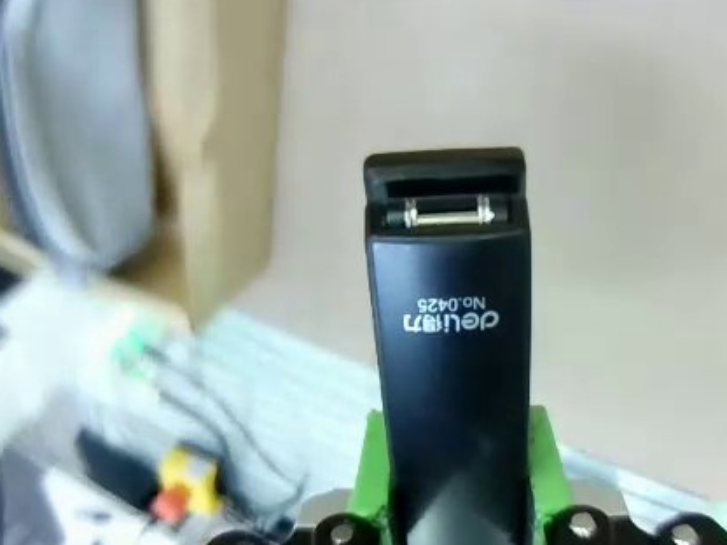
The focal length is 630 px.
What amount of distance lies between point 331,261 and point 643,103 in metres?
0.208

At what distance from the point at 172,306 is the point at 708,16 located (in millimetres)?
319

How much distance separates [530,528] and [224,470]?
30.39 inches

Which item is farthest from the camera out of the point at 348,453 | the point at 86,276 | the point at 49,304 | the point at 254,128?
the point at 348,453

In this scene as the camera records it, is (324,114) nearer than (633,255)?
No

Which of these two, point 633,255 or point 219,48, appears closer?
point 219,48

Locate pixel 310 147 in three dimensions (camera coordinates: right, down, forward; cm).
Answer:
(-3.1, -7.1, 35.9)

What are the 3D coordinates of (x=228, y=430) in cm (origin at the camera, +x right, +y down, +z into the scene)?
(-17.2, 19.6, 77.1)

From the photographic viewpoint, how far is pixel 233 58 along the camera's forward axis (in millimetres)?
289

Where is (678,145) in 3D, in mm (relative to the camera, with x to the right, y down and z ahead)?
(149, -62, 273)

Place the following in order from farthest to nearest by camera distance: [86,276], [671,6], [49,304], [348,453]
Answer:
[348,453], [49,304], [86,276], [671,6]

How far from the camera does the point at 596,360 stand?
0.349 metres

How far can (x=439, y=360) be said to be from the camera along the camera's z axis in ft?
0.340

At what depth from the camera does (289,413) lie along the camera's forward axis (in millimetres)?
710

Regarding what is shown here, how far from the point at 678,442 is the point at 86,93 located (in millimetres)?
414

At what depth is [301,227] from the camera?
15.38 inches

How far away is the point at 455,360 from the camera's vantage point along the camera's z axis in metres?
0.103

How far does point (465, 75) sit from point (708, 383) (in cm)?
21.9

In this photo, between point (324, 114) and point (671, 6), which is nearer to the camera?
point (671, 6)

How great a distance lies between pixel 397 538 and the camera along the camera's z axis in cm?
11.4

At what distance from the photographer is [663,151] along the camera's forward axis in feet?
0.911

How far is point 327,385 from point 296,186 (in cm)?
33.3

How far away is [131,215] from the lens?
0.374 meters
